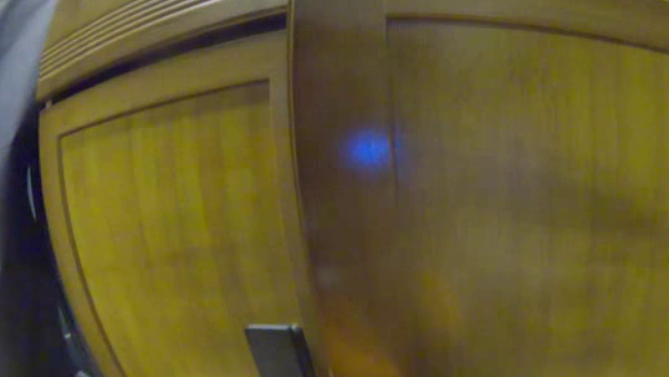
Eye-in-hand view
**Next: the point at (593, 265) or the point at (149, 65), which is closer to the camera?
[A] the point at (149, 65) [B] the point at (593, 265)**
B

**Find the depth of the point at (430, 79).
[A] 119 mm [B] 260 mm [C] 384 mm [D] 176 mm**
A

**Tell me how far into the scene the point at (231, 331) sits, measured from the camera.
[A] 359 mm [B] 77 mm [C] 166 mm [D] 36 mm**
C

